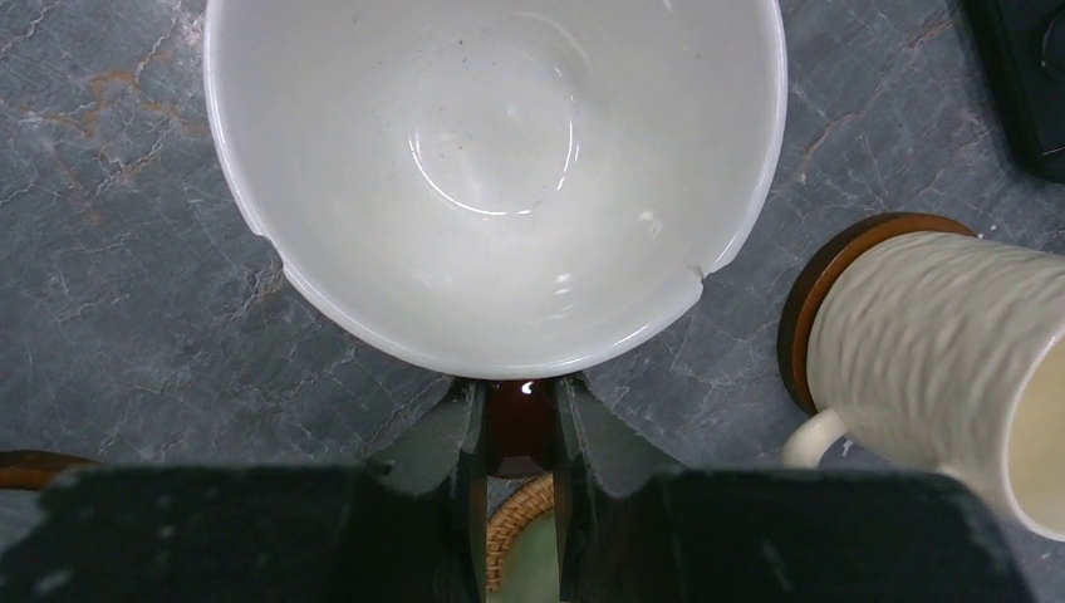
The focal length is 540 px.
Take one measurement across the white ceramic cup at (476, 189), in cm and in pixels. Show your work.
Actual size: about 10.4 cm
Edge pixels: (232, 189), (767, 189)
Apparent size = 767 - 232 = 535 px
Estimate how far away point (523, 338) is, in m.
0.123
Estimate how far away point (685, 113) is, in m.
0.130
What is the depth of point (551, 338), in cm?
12.3
